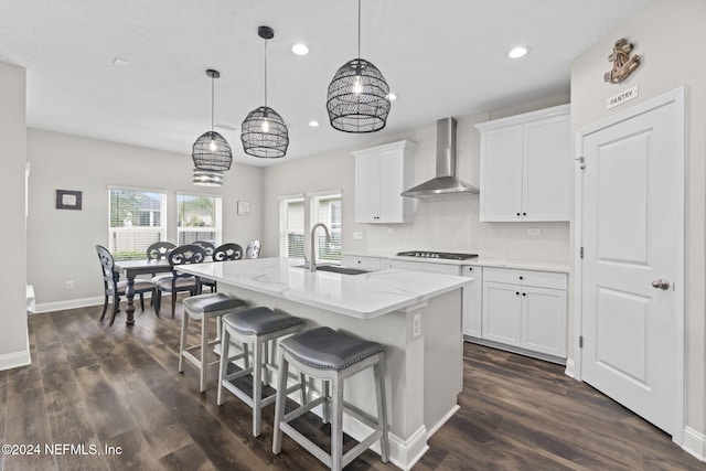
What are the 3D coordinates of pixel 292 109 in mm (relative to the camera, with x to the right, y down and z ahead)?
(-738, -1543, 3906)

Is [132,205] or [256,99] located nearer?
[256,99]

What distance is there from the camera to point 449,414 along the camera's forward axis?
2.11 m

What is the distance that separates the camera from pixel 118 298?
4.14 metres

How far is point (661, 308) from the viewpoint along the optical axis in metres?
1.99

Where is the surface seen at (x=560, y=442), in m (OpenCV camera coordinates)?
(1.21, 1.21, 1.86)

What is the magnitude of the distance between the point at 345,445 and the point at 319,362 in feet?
2.22

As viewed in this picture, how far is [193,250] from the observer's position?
4461 millimetres

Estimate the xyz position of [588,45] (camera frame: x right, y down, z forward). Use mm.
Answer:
(1867, -1504, 2523)

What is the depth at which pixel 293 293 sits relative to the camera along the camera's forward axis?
5.42ft

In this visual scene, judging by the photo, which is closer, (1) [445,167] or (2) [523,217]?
(2) [523,217]

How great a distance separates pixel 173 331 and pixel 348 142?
12.3 ft

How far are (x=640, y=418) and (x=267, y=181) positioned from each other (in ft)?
22.5

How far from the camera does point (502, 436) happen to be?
6.31 ft

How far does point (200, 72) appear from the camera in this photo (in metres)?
2.96

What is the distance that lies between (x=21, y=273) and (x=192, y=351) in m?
1.66

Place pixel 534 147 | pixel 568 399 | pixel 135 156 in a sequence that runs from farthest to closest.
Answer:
1. pixel 135 156
2. pixel 534 147
3. pixel 568 399

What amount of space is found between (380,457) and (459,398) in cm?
89

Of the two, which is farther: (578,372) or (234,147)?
(234,147)

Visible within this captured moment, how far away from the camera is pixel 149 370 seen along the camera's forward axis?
9.13 feet

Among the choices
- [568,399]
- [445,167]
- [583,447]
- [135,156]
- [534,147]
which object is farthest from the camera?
[135,156]

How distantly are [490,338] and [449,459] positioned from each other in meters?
1.90

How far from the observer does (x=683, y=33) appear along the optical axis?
1881 millimetres
